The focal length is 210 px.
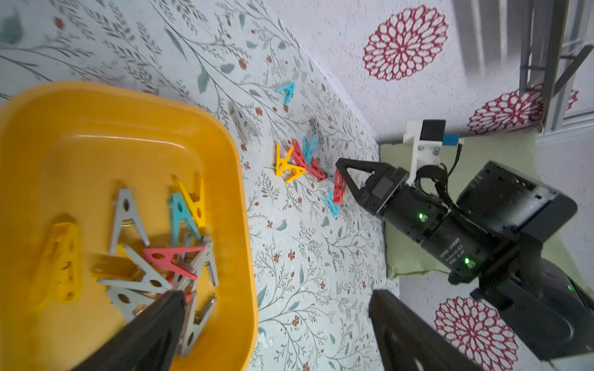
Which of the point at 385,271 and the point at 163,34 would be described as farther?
the point at 385,271

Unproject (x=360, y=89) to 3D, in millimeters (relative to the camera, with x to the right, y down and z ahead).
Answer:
(231, -261, 610)

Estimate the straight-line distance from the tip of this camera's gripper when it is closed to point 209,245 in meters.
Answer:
0.159

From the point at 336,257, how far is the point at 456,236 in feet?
0.846

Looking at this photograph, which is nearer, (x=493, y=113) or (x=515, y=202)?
(x=515, y=202)

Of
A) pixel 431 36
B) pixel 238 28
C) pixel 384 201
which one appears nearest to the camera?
pixel 384 201

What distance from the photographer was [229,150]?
224 mm

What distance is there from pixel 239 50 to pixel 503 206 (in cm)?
38.8

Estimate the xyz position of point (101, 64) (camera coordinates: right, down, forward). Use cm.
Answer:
(-18.2, -11.4, 20.8)

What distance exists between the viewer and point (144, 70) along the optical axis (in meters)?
0.236

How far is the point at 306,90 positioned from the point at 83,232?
1.435 feet

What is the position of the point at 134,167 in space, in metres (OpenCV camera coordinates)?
(-0.146, -0.016, 0.206)

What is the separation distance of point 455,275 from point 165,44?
42.1 centimetres

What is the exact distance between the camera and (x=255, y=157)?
1.085ft

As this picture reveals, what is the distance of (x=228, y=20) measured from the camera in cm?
33.9

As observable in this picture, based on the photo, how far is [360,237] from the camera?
0.544 meters

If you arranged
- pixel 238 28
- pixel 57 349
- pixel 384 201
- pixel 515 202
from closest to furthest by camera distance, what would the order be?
pixel 57 349 → pixel 515 202 → pixel 384 201 → pixel 238 28

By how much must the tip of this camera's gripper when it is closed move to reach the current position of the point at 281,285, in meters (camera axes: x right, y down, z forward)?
(-0.001, 0.099, 0.232)

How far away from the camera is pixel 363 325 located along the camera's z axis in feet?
1.599

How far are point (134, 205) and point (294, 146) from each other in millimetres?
277

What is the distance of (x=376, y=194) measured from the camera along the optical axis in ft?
0.874

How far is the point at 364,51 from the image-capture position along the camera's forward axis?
0.512 m

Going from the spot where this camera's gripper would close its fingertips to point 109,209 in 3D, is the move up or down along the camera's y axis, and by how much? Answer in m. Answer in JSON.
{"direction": "up", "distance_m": 0.029}

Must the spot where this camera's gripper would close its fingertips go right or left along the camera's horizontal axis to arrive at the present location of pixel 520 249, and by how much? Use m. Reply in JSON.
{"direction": "right", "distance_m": 0.216}

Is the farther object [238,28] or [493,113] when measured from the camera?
[493,113]

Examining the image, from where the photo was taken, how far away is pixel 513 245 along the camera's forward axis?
7.71 inches

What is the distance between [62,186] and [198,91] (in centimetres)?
17.5
